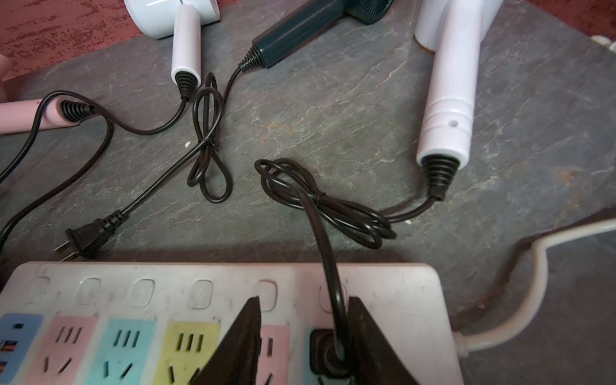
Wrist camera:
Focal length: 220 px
What move do the gripper fingers need, in their own frame, to reach the seated black plug seen at x=321, y=350 (cm)? Positive means right and down and forward. [0.9, 3.3, 0.3]
